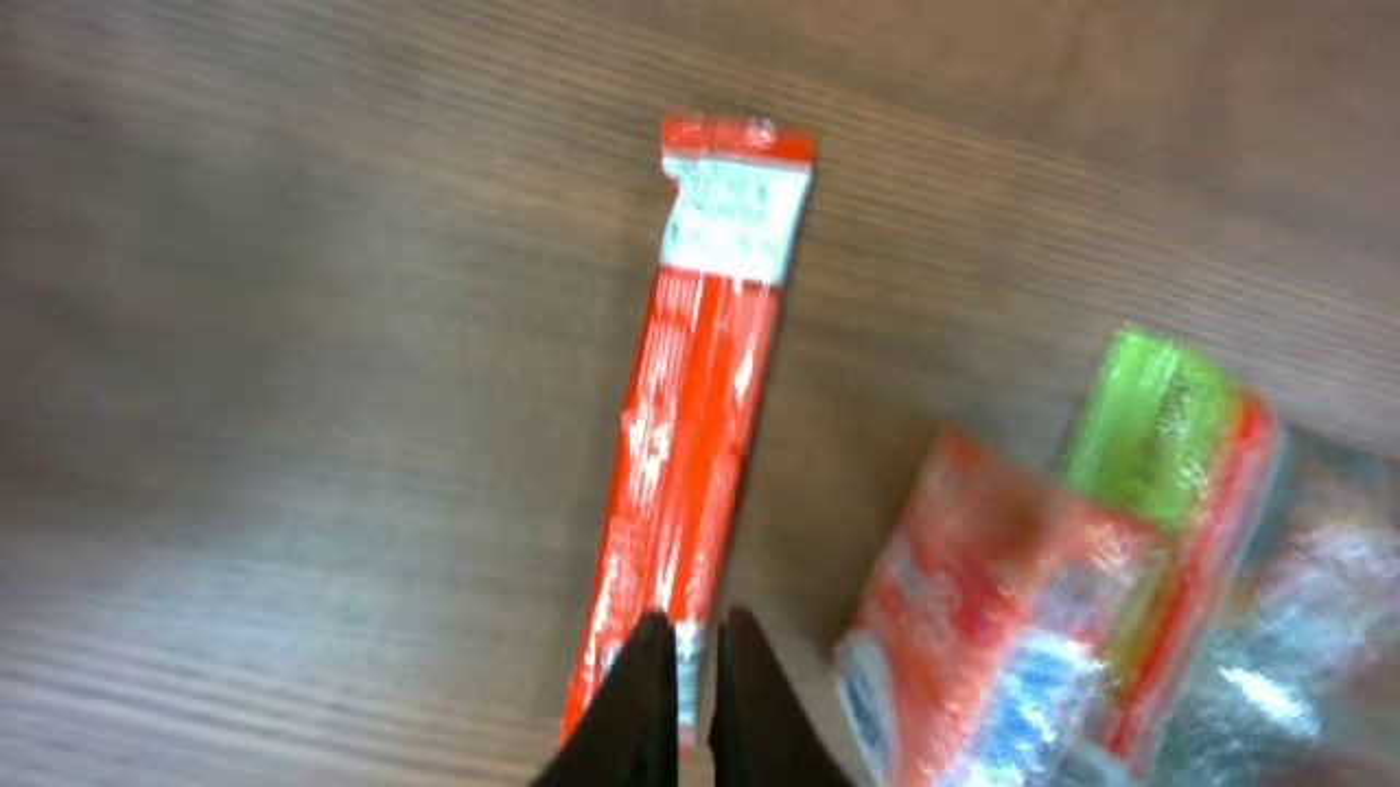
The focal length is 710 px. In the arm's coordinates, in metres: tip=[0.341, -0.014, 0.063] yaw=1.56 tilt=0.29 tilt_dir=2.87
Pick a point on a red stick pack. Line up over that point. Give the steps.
Red stick pack: pixel (736, 165)
Spot straight below the gripper: (675, 488)
Gap right in the image ≈ 0.013 m
Gap up in the image ≈ 0.072 m
Image right, in the arm's axes = (cos(yaw), sin(yaw)) = (cos(1.56), sin(1.56)) = (0.011, 1.000)
Image up, in the arm's axes = (-sin(yaw), cos(yaw)) = (-1.000, 0.011)
Move = gap right · image right + gap up · image up = 0.013 · (0.011, 1.000) + 0.072 · (-1.000, 0.011) = (-0.072, 0.014) m
Goal = tip + move = (0.341, -0.014) + (-0.072, 0.014) = (0.269, 0.000) m
Length of the move = √((-0.072)² + 0.014²) = 0.073 m
Lined up already (within 0.02 m)? 0.073 ≥ 0.02, so no
